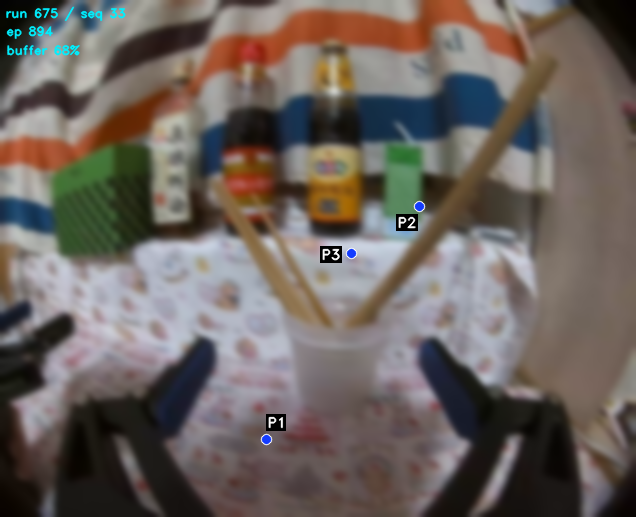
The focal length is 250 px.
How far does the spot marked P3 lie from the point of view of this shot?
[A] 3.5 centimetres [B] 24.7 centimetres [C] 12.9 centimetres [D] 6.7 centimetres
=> B
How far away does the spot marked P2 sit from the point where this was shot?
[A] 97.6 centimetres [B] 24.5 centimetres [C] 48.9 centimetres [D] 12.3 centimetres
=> B
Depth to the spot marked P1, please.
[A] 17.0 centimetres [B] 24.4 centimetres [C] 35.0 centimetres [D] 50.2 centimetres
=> A
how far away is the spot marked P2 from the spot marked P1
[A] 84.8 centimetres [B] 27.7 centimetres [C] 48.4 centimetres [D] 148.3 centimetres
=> B
